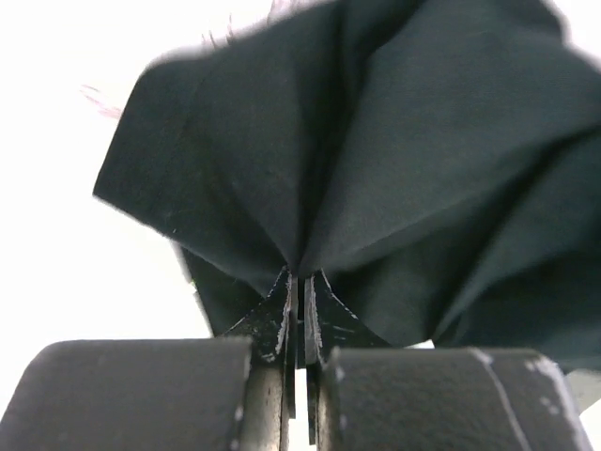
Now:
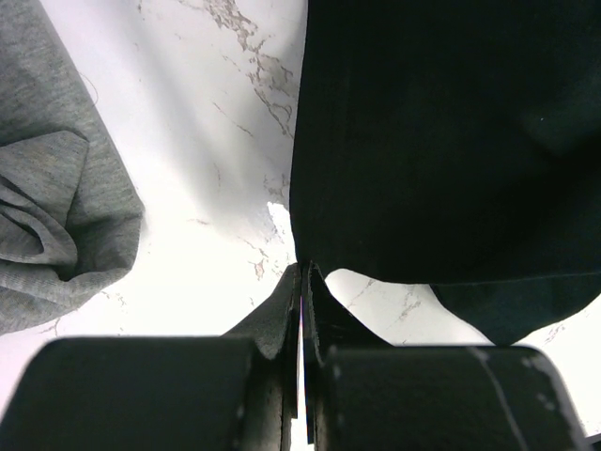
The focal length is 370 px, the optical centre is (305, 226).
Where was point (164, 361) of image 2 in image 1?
on the gripper
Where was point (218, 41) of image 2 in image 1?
out of view
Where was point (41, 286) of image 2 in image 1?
out of view
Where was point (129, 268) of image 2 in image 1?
out of view
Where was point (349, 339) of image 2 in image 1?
on the gripper
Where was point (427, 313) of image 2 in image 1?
hidden
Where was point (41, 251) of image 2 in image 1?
out of view
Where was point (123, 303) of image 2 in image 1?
out of view
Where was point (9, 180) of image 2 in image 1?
out of view
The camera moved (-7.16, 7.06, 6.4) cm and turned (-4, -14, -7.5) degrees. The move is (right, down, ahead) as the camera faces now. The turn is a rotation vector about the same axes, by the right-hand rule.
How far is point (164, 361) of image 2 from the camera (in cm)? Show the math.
Match in image 1: it moves with the camera, so can't triangulate
Depth: about 3.3 cm
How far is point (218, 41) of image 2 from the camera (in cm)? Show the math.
Match in image 1: out of view, so can't triangulate
Depth: about 14.3 cm
